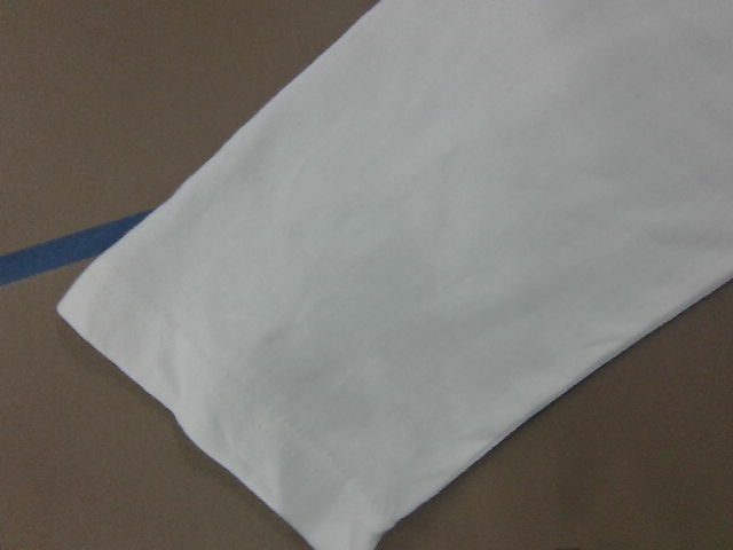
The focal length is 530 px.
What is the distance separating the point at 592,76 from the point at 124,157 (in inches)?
6.56

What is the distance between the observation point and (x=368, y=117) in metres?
0.187

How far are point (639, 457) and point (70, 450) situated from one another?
0.179 m

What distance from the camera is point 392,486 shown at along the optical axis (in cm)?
16.3

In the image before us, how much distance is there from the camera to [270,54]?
191mm

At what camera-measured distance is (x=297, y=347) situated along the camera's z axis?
172 mm

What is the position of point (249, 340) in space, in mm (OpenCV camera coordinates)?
(-38, 20, 172)

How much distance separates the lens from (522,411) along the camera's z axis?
0.168 m

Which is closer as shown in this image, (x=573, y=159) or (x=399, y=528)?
(x=399, y=528)

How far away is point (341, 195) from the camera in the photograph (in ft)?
0.595

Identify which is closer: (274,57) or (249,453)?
(249,453)

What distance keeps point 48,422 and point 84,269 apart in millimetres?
50

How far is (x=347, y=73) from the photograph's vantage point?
0.189m

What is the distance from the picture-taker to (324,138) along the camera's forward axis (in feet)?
0.608

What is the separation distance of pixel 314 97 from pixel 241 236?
0.183 feet

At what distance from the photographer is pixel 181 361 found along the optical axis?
17.1 centimetres

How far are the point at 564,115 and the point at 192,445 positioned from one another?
166mm

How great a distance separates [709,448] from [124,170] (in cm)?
21.2

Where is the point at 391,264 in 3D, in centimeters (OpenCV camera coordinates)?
(0.8, -0.5, 17.7)

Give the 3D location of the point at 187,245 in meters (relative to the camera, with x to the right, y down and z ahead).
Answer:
(-0.060, -0.011, 0.178)
